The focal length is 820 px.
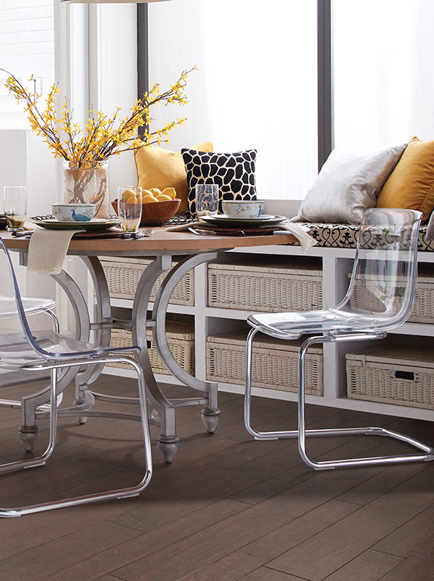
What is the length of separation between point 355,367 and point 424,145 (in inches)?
40.3

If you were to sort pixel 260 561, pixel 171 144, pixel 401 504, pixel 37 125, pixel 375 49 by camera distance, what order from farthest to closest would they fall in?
1. pixel 171 144
2. pixel 375 49
3. pixel 37 125
4. pixel 401 504
5. pixel 260 561

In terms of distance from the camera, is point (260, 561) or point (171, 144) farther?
point (171, 144)

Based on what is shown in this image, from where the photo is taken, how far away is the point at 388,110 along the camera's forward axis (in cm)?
397

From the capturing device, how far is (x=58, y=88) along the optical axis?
4.47 meters

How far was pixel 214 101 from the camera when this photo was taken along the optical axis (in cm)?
454

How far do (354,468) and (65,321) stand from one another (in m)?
2.32

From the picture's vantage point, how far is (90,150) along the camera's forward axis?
270 cm

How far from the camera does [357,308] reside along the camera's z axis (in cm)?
278

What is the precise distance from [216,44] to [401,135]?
1.21 metres

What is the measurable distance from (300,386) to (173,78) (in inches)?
106

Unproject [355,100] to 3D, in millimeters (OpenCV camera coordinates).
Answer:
(688, -946, 4074)

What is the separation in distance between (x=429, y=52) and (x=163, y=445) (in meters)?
2.33

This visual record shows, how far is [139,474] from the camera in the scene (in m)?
2.52

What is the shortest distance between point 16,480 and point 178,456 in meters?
0.53

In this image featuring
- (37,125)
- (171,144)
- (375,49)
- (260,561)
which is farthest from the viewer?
(171,144)

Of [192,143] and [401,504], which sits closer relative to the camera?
[401,504]

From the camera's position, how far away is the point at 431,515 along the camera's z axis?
7.14ft

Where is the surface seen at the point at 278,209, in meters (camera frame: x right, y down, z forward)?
(0.32, -0.42, 4.24)

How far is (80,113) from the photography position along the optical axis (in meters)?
4.54

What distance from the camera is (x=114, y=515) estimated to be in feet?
7.18

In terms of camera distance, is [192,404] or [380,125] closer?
[192,404]

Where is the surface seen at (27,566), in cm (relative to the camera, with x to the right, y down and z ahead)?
(-43, 63, 188)
